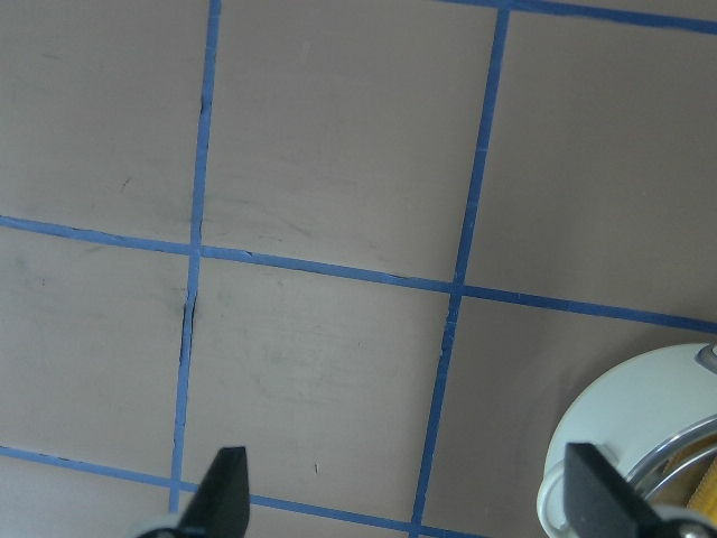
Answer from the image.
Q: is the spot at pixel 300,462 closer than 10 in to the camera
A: no
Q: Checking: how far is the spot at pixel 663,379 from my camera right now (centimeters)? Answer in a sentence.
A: The spot at pixel 663,379 has a depth from the camera of 37.5 cm.
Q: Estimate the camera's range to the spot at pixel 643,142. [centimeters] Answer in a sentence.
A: The distance between the lens and the spot at pixel 643,142 is 42.1 cm.
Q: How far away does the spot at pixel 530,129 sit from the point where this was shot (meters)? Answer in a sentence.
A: The spot at pixel 530,129 appears at a camera distance of 0.427 m.
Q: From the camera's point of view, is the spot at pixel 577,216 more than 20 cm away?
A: yes
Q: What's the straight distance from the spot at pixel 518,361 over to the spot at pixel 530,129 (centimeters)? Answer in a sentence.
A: From the spot at pixel 518,361 to the spot at pixel 530,129 it is 20.0 cm.
